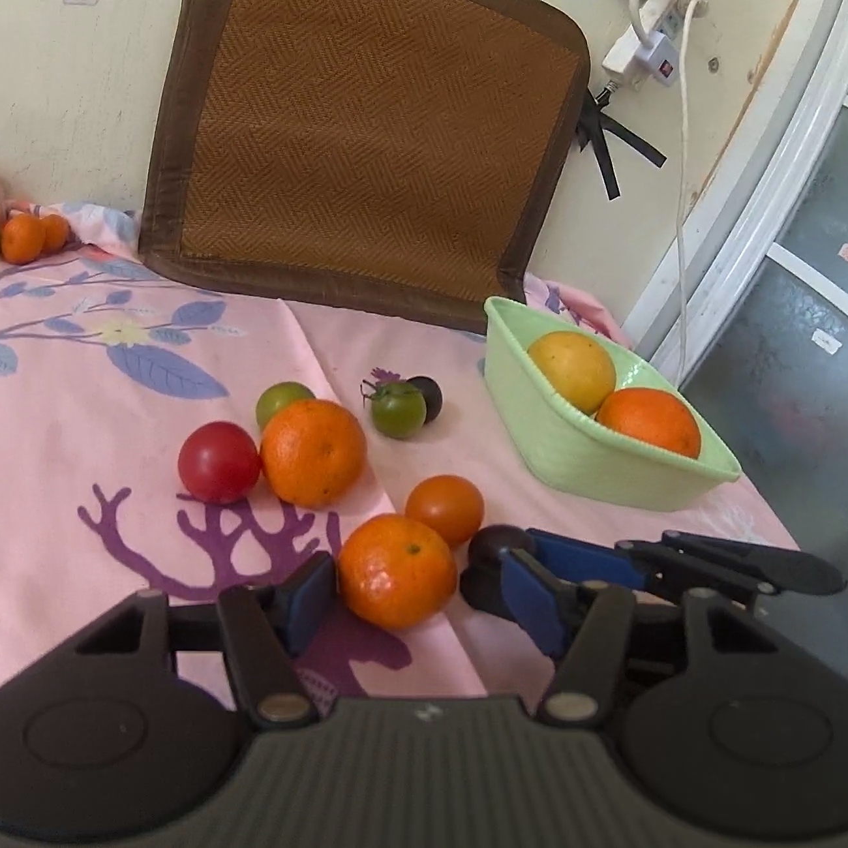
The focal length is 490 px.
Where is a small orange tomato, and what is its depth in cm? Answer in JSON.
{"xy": [445, 510], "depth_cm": 18.9}
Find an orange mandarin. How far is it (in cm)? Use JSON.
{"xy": [396, 571], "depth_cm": 14.6}
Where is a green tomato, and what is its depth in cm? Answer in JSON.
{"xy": [396, 408], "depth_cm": 23.7}
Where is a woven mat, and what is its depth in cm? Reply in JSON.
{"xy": [363, 144], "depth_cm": 35.7}
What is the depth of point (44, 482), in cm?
13.8
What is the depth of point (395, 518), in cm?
15.9
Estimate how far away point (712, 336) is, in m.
0.568
